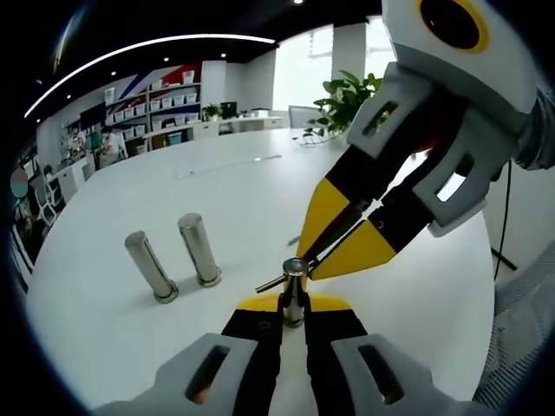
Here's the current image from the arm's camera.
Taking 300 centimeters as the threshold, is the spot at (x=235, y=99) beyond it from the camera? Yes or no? yes
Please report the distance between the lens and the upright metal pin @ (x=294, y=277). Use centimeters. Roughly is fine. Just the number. 9
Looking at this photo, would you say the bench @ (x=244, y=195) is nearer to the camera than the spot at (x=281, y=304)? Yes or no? no
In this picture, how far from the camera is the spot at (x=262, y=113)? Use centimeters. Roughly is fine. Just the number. 343
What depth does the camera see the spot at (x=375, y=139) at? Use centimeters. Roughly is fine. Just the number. 8
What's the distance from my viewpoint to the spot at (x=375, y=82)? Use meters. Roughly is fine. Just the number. 0.56
